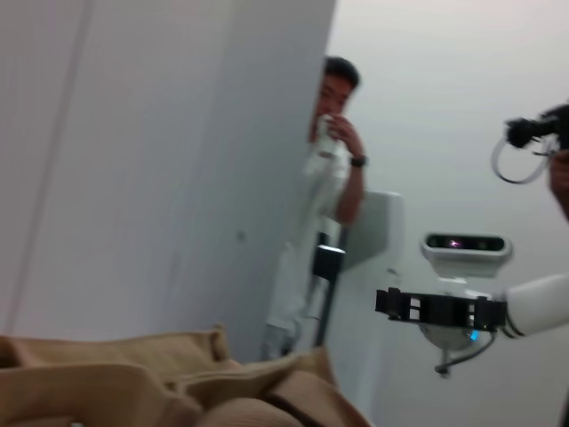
Operator: How far back from the lens is the spot at pixel column 383, row 59?
Robot: Approximately 2.77 m
Operator: What's the distance from my viewpoint to the spot at pixel column 358, row 346?
Robot: Approximately 2.25 m
Operator: how far away is the spot at pixel column 483, row 14 from the camera in this shot
Robot: Approximately 2.61 m
